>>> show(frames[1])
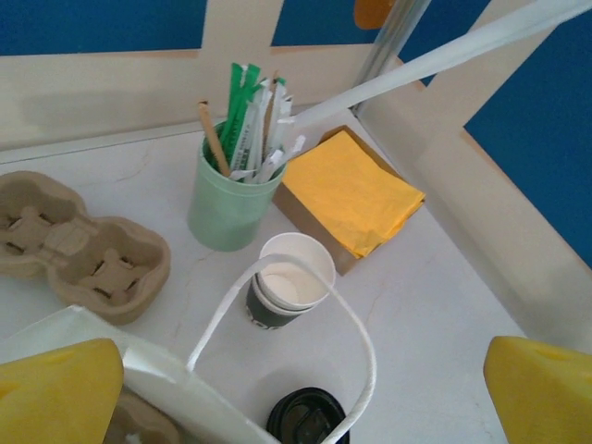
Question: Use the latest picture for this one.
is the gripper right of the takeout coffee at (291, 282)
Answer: Yes.

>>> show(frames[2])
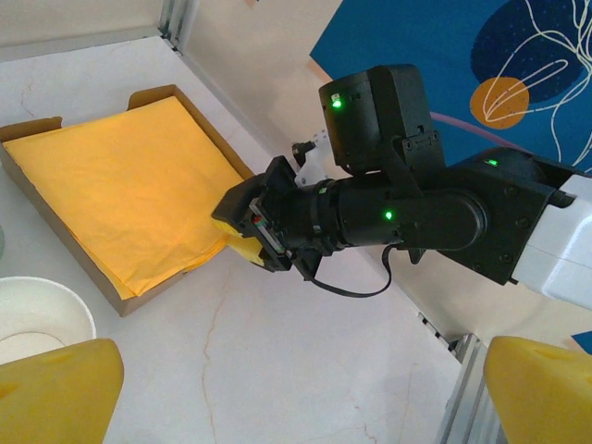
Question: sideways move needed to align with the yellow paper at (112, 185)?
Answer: Left by 197 mm.

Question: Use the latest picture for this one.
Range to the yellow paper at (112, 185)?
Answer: 380 mm.

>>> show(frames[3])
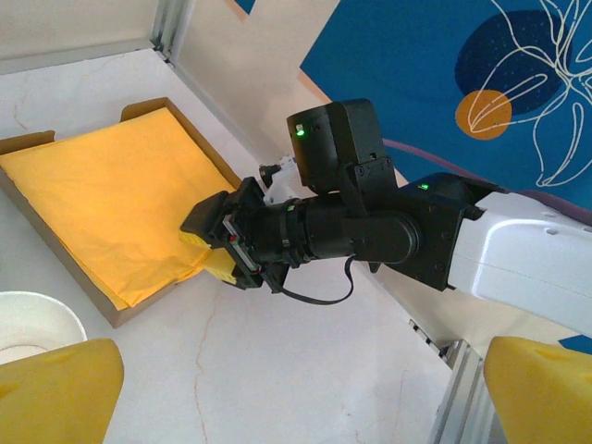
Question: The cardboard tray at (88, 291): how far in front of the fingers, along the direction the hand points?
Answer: 220 mm.

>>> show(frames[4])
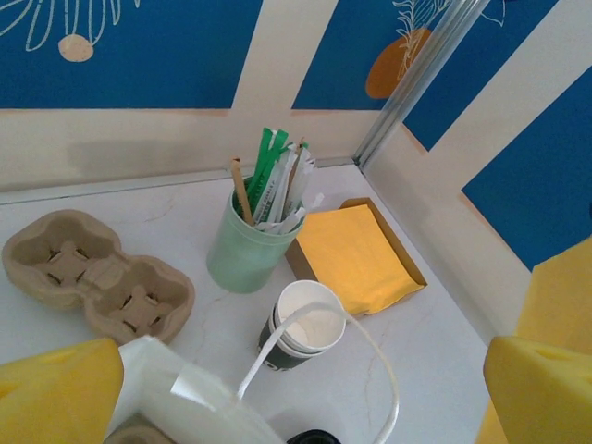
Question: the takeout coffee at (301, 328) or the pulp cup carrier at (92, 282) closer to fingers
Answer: The takeout coffee.

